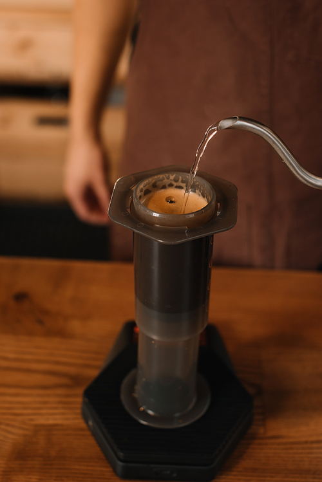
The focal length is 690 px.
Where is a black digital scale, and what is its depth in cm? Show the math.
Location: (169, 443)
Edges: (84, 418), (251, 417)
Size in pixels = √((251 - 84)² + (418 - 417)²) = 167 px
Actual size ≈ 15.5 cm
Distance = focal length × actual size / size in pixels = 690 × 15.5 / 167 = 64.0 cm
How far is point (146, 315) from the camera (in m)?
0.60
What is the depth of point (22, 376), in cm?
71.2
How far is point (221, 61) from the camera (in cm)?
85.6
